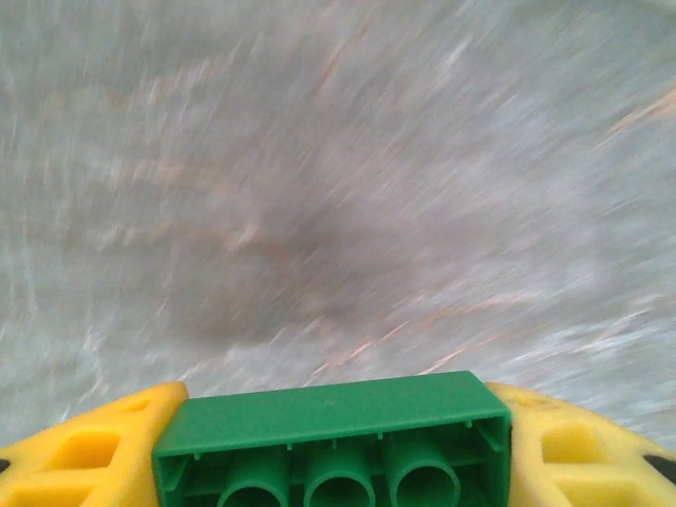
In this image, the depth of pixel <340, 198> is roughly 5.4 inches.
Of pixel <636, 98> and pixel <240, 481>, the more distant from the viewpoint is pixel <636, 98>.
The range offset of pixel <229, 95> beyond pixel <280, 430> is 2.5 inches.
